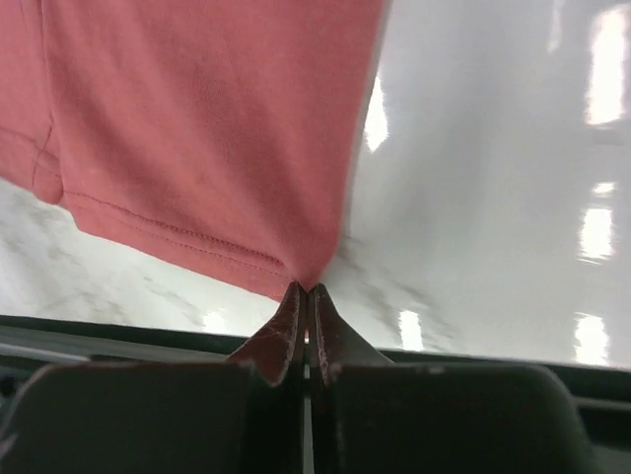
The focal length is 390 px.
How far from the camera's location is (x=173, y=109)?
5.49 inches

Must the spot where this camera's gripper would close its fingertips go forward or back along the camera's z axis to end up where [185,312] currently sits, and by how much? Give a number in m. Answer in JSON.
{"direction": "forward", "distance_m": 0.047}

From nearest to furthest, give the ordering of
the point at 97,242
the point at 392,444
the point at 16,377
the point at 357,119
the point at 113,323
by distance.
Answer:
the point at 392,444 < the point at 357,119 < the point at 97,242 < the point at 113,323 < the point at 16,377

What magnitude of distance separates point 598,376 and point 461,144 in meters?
0.091

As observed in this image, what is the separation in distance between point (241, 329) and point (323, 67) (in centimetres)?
12.5

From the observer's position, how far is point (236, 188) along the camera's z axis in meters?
0.141

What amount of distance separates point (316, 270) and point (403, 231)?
36mm

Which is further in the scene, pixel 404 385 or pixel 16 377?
pixel 16 377

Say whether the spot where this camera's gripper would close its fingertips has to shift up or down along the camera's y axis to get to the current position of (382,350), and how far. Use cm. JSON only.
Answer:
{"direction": "down", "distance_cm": 2.5}

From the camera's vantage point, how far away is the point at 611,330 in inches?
4.65

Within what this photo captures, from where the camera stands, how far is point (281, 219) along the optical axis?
140 millimetres

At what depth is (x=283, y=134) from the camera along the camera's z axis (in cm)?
12.7

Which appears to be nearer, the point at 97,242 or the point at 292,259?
the point at 292,259

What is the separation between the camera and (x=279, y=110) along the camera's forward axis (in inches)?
4.86

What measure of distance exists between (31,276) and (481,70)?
10.70 inches

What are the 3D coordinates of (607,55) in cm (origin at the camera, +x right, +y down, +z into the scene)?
(6.9, -4.2, 8.9)

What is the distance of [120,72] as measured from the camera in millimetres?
143

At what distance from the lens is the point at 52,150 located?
0.178m

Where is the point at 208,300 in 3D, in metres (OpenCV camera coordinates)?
(-0.051, 0.030, 0.185)

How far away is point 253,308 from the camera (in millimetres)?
176

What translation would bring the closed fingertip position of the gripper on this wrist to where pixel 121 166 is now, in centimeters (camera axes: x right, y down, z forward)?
(-7.9, -5.1, 1.3)

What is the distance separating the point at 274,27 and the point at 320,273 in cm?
8.4

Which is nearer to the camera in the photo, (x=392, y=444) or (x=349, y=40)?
(x=392, y=444)

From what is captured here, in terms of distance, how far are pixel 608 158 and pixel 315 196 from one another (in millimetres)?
83

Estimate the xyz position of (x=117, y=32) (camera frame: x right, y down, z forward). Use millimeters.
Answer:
(-70, -73, 135)

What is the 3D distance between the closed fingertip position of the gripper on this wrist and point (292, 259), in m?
0.014

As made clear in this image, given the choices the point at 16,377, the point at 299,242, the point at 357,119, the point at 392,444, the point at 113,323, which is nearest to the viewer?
the point at 392,444
